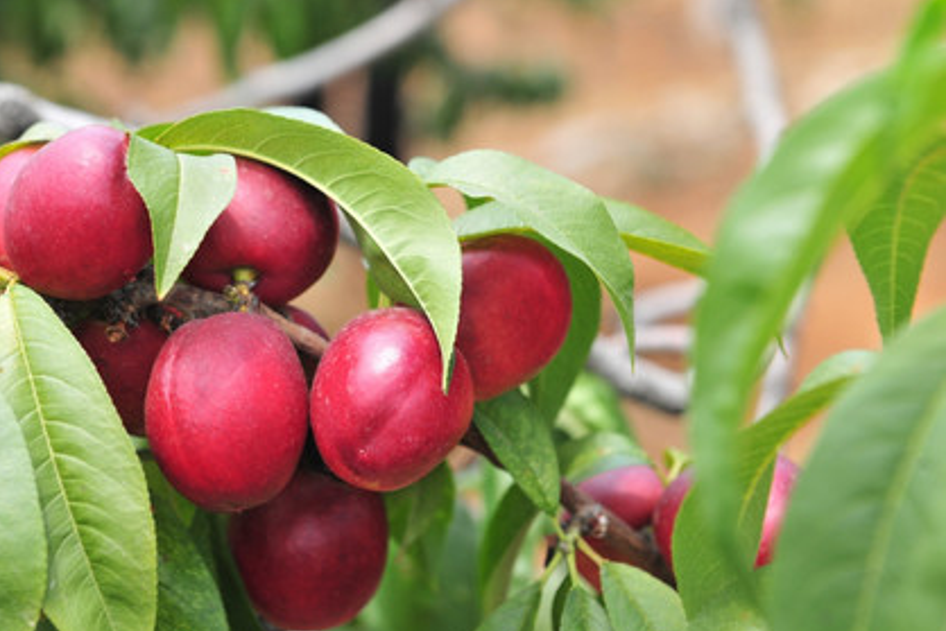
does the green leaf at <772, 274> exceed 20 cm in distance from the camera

Yes.

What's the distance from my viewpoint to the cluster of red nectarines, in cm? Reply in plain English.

From where the picture was taken, the cluster of red nectarines is about 52.2 cm away.

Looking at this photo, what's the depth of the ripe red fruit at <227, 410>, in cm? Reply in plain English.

Relative to the camera, the ripe red fruit at <227, 410> sits at a depth of 51.5 cm.

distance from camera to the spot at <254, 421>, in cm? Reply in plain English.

From the viewpoint of this photo, the spot at <254, 421> is 52.0 cm away.

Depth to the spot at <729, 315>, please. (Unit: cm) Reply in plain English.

From the viewpoint of this photo, the spot at <729, 315> is 37.6 cm away.

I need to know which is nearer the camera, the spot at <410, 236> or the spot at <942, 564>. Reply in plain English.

Depth-wise, of the spot at <410, 236> and the spot at <942, 564>, the nearer is the spot at <942, 564>.

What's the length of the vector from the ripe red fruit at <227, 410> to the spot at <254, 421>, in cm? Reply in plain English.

In the real scene, the ripe red fruit at <227, 410> and the spot at <254, 421> are separated by 0.9 cm, point to point.

